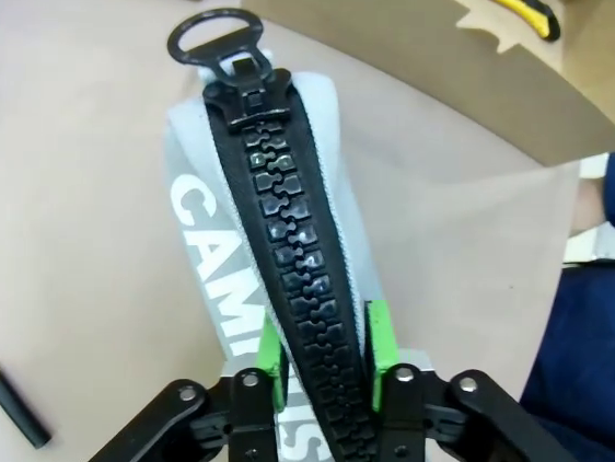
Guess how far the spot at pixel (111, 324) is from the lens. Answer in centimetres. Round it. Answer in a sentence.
Seen from the camera, the spot at pixel (111, 324) lies at a depth of 19 cm.
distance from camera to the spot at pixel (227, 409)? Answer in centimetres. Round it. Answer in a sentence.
The estimated depth of the spot at pixel (227, 409) from the camera is 10 cm.
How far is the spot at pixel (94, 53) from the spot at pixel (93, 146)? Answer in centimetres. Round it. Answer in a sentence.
The distance separating the spot at pixel (94, 53) and the spot at pixel (93, 146) is roughly 6 cm.
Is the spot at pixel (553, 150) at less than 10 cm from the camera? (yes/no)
No
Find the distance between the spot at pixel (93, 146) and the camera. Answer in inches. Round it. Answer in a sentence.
The spot at pixel (93, 146) has a depth from the camera of 8 in.
